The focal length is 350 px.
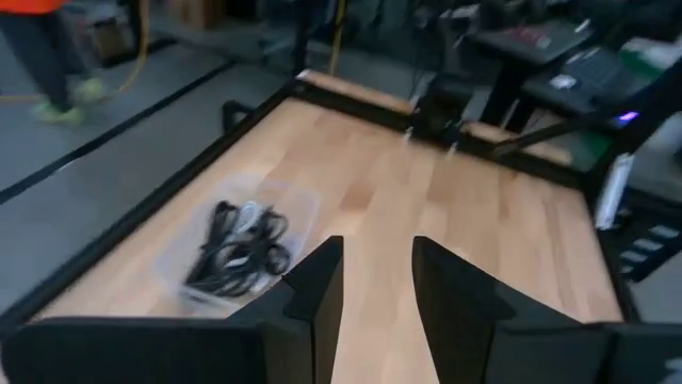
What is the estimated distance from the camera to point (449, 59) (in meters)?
0.82

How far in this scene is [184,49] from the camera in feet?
11.05

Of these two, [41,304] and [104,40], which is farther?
[104,40]

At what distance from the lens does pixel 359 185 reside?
674mm

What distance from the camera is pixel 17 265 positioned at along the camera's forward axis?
1.46 m

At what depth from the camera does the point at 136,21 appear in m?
2.96

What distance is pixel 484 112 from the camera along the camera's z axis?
1153 millimetres

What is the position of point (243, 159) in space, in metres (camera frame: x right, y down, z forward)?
(-0.196, -0.071, 0.675)

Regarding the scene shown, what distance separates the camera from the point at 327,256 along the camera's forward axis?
3.58 inches

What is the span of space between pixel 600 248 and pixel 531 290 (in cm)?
22.7

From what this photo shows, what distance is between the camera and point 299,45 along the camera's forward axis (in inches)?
104.64

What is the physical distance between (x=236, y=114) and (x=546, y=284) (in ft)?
2.32

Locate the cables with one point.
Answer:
(240,248)

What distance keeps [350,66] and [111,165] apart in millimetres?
2162

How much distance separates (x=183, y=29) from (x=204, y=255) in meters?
4.06

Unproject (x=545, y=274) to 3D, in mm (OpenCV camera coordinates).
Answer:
(341, 133, 580)

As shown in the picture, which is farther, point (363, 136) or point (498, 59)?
point (498, 59)

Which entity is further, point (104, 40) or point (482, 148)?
point (104, 40)
